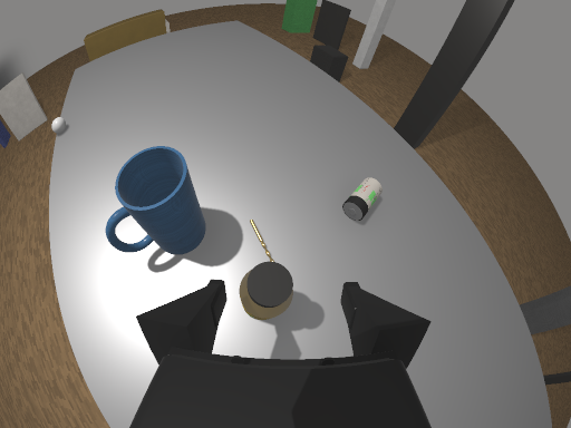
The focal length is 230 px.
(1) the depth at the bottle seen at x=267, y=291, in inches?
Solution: 5.5 inches
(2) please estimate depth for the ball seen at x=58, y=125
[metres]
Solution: 0.284 metres
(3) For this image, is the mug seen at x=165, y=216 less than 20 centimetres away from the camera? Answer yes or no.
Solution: Yes
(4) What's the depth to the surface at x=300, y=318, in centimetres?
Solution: 23.7 centimetres
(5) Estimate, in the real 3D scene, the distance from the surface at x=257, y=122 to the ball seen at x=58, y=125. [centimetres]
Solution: 44.3 centimetres
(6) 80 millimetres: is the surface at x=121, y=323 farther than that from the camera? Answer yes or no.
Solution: Yes
